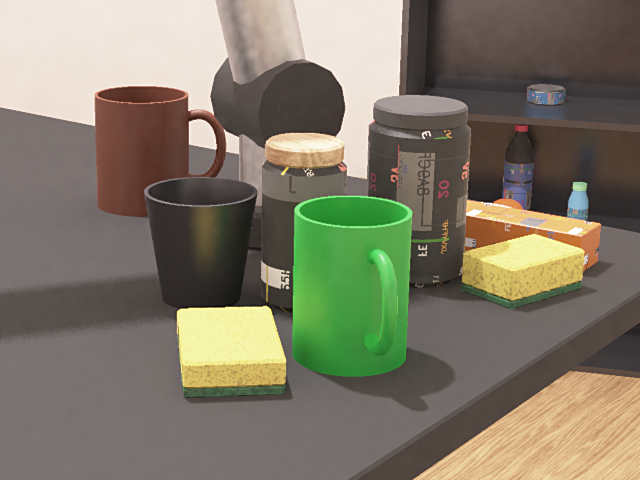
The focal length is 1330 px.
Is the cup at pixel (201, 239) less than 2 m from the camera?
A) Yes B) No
A) Yes
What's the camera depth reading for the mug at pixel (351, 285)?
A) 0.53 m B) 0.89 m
B) 0.89 m
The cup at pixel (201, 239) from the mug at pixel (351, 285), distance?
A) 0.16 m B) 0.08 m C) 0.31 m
A) 0.16 m
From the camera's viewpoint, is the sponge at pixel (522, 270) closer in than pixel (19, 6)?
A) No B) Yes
B) Yes
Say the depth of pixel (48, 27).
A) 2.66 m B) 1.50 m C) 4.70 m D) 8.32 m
C) 4.70 m
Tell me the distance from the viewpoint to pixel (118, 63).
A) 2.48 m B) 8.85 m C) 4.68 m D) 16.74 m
C) 4.68 m
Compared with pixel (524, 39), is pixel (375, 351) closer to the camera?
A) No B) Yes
B) Yes
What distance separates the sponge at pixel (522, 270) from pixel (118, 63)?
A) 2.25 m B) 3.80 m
B) 3.80 m
